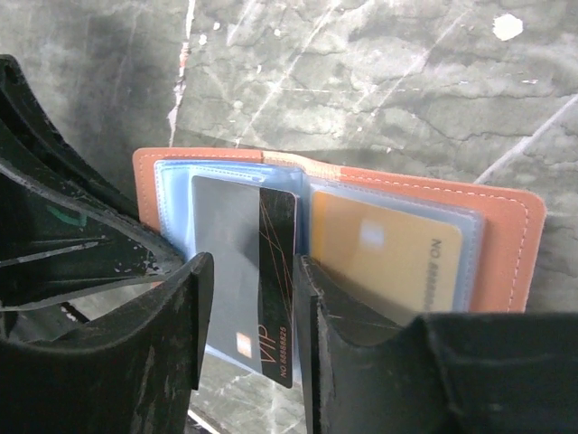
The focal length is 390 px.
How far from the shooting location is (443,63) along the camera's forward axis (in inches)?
4.92

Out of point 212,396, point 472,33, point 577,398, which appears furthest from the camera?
point 212,396

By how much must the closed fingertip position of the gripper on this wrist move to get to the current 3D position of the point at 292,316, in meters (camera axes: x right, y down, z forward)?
(0.015, 0.021, 0.006)

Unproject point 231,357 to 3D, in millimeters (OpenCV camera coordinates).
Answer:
(-27, 64, 179)

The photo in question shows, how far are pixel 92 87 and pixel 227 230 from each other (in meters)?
0.116

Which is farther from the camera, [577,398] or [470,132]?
[470,132]

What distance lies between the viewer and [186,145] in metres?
0.182

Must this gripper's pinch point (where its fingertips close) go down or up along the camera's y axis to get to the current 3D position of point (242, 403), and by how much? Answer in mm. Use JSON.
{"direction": "down", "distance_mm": 82}

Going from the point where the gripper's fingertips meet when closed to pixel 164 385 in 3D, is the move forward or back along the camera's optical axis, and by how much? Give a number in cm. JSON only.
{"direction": "back", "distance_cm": 6.7}

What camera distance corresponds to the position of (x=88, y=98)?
205 millimetres

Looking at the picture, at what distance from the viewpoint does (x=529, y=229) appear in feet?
0.360

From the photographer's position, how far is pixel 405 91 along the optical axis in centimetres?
13.2

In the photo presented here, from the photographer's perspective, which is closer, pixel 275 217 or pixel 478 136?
pixel 478 136

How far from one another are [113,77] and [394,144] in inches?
5.68

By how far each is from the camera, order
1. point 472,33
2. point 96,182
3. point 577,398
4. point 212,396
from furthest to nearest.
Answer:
point 212,396
point 96,182
point 472,33
point 577,398

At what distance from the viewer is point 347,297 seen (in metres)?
0.099

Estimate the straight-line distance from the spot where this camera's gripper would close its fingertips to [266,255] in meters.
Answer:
0.007

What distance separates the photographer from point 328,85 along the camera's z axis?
0.144 metres

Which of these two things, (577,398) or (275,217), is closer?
(577,398)

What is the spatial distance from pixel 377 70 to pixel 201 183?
80 mm

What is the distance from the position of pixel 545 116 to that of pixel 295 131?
81 millimetres

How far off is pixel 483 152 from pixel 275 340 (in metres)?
0.104

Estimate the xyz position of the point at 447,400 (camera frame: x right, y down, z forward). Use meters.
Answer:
(0.013, 0.015, 0.032)

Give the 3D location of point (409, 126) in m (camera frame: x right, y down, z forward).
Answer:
(0.041, -0.031, 0.134)

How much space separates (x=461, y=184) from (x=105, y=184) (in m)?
0.146

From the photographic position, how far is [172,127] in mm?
183

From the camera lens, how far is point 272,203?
0.145 metres
